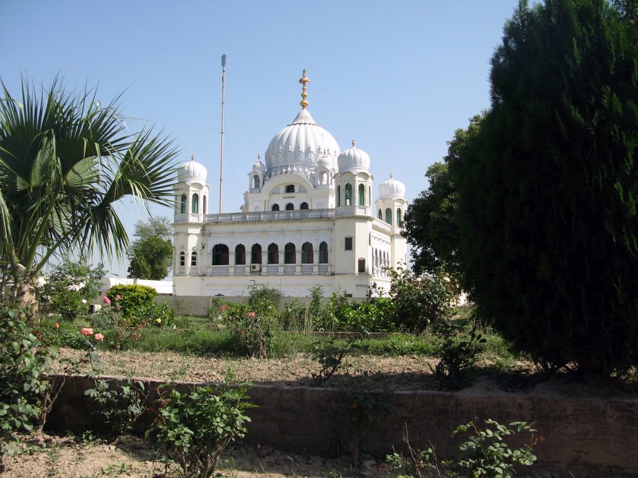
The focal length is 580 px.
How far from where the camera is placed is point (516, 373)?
5.71 meters

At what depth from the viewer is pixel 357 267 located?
35.7m

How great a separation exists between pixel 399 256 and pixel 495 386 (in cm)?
3895

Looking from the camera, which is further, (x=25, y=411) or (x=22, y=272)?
(x=22, y=272)

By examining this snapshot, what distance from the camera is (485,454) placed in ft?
12.0

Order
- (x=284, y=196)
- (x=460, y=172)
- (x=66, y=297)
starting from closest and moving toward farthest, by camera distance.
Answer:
(x=460, y=172)
(x=66, y=297)
(x=284, y=196)

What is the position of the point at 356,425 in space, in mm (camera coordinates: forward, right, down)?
(4777, 311, 1539)

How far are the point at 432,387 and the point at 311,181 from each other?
3837 cm

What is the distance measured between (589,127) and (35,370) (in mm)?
4775

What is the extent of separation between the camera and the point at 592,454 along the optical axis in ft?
15.0

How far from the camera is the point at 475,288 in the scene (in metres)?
5.62

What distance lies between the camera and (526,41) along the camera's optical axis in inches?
223

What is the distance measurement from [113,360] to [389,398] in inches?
161

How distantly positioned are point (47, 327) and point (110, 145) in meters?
2.49

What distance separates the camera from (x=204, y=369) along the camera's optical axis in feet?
22.3

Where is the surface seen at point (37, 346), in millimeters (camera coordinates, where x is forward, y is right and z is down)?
(4504, -2193, 836)

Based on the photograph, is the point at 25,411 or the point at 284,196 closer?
the point at 25,411

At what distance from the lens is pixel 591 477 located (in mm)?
4535

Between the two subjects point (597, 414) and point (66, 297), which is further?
point (66, 297)

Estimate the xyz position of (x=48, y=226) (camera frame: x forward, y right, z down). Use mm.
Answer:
(7086, -3312, -156)

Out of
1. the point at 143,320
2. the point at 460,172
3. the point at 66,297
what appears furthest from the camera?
the point at 66,297

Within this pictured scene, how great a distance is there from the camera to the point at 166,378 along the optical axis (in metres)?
5.82

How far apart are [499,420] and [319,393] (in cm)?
152
